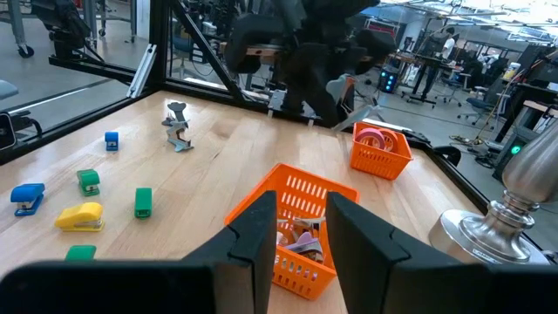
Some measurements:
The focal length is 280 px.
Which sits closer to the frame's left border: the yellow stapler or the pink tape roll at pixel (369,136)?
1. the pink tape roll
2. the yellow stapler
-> 2
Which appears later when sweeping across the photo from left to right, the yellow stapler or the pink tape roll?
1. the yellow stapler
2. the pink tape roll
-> 2
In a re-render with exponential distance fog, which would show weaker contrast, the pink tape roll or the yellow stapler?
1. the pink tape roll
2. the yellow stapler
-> 1
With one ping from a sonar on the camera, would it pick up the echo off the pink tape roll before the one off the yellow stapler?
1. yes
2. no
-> 2
